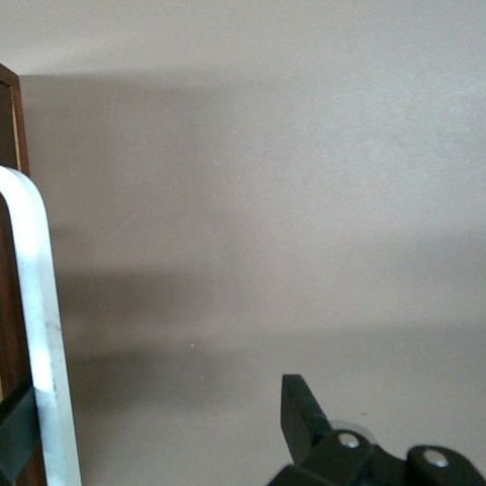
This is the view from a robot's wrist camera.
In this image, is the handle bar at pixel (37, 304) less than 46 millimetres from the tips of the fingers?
no
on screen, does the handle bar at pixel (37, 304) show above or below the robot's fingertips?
above
